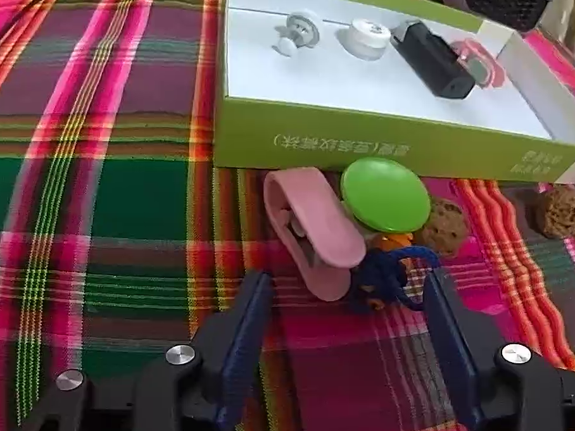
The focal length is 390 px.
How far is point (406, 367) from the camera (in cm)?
12.4
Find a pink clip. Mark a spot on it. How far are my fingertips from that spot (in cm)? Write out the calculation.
Where the fingertips would meet: at (345, 281), depth ≈ 13.1 cm
Pink clip: at (306, 213), depth ≈ 12.5 cm
Forward = object depth - fingertip depth = 12.5 - 13.1 = -0.6 cm
Right of the fingertips ≈ -1.3 cm
Down from the fingertips ≈ -2.4 cm
Total distance = √(forward² + right² + down²) = √((-0.6)² + (-1.3)² + (-2.4)²) = 2.8 cm
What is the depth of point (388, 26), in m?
0.27
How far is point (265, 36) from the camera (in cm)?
22.4
